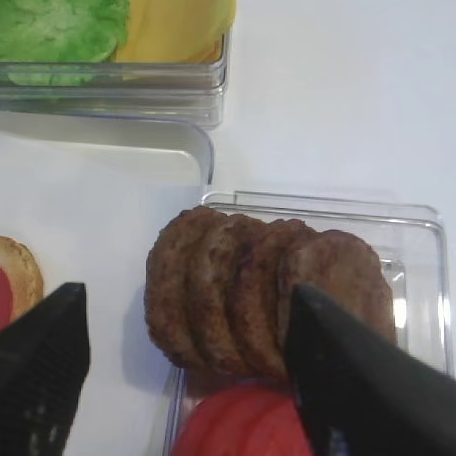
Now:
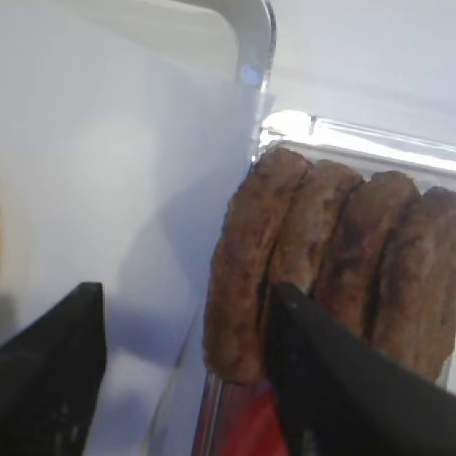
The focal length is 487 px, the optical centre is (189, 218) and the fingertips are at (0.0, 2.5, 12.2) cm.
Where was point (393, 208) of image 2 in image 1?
[280, 234]
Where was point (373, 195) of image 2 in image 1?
[265, 227]
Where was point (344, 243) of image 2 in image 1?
[242, 253]
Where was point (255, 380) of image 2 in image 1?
[192, 357]
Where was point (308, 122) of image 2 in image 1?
[232, 197]
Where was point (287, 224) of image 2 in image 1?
[198, 241]
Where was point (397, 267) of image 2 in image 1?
[285, 269]
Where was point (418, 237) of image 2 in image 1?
[297, 248]
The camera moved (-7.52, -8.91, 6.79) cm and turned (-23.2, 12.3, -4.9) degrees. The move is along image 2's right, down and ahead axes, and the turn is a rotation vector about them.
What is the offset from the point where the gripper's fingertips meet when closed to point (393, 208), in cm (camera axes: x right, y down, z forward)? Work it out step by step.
In image 1: (280, 234)
Lens distortion: small
With the camera's turn undone = (280, 234) rotated by (23.2, -12.3, 4.9) degrees = (183, 33)
Parallax in x = 183 − 393 = -210 px
Pixels from centre = 183 − 189 = -6 px
Depth = (focal length × move right − pixels from centre × move ahead) ÷ parallax = (487 × (-7.52) − (-6) × 6.79) ÷ (-210) = (-3662.24 − (-40.74)) ÷ (-210) = -3621.5 ÷ (-210) = 17.2 cm
Right of the camera = (x − centre x) × depth ÷ focal length = (393 − 189) × 17.2 ÷ 487 = 7.2 cm
Down from the camera = (y − centre y) × depth ÷ focal length = (208 − 218) × 17.2 ÷ 487 = -0.4 cm
From the fingertips = (right, down, depth) − fingertips = (7.2, -0.4, 17.2) − (0.0, 2.5, 12.2) = (7.2, -2.9, 5.0) cm
Between the fingers? no
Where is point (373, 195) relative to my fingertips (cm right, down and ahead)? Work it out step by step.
In image 1: (265, 227)
Lens distortion: small
With the camera's turn undone = (265, 227) rotated by (23.2, -12.3, 4.9) degrees = (168, 23)
Parallax in x = 168 − 373 = -205 px
Pixels from centre = 168 − 189 = -21 px
Depth = (focal length × move right − pixels from centre × move ahead) ÷ parallax = (487 × (-7.52) − (-21) × 6.79) ÷ (-205) = (-3662.24 − (-142.59)) ÷ (-205) = -3519.65 ÷ (-205) = 17.2 cm
Right of the camera = (x − centre x) × depth ÷ focal length = (373 − 189) × 17.2 ÷ 487 = 6.5 cm
Down from the camera = (y − centre y) × depth ÷ focal length = (195 − 218) × 17.2 ÷ 487 = -0.8 cm
From the fingertips = (right, down, depth) − fingertips = (6.5, -0.8, 17.2) − (0.0, 2.5, 12.2) = (6.5, -3.3, 5.0) cm
Between the fingers? no
